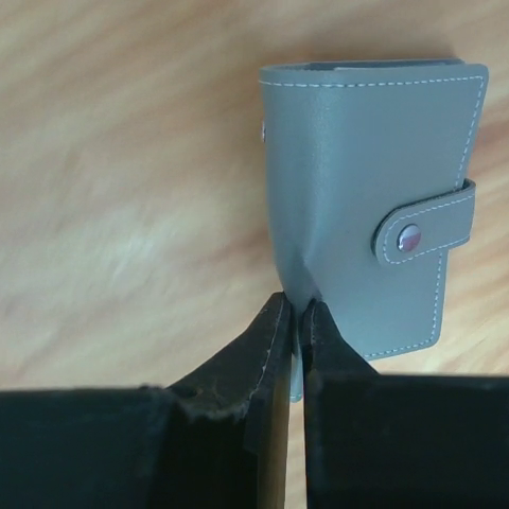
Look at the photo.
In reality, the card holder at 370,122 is 6.7 cm wide.
